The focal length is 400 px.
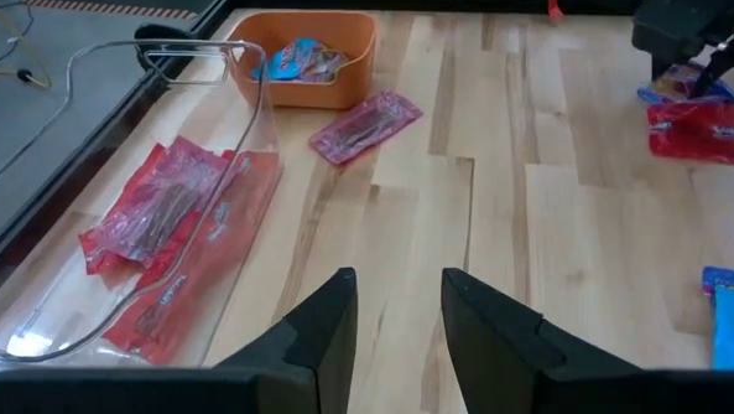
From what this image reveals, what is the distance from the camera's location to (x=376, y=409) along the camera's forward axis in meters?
0.24

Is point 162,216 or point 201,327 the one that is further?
point 162,216

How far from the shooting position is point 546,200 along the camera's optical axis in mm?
329

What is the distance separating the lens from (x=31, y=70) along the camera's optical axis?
2.22m

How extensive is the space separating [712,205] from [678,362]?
14.4cm

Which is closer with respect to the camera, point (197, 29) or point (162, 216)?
point (162, 216)

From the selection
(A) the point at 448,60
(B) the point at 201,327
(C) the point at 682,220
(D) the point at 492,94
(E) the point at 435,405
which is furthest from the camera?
(A) the point at 448,60

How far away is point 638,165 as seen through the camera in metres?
0.34

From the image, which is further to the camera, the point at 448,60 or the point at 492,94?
the point at 448,60

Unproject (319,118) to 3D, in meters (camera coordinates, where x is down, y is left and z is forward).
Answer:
(-0.092, 0.049, 0.417)

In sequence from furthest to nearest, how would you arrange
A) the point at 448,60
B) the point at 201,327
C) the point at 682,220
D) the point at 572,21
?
the point at 572,21
the point at 448,60
the point at 682,220
the point at 201,327

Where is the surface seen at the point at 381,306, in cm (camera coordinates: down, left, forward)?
(7.0, -1.0, 28.0)

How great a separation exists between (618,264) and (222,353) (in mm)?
285

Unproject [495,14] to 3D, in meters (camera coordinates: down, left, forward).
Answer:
(-0.253, -0.169, 0.530)

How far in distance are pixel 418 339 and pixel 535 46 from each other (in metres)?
0.38

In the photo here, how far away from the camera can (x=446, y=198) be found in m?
0.34

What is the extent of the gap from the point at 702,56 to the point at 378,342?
1.450ft

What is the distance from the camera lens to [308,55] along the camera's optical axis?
1.440ft

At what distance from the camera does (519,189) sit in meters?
0.34

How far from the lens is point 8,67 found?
2.25m

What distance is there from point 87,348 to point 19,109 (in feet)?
7.74

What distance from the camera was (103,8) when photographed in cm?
280.3

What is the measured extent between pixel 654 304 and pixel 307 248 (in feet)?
0.81
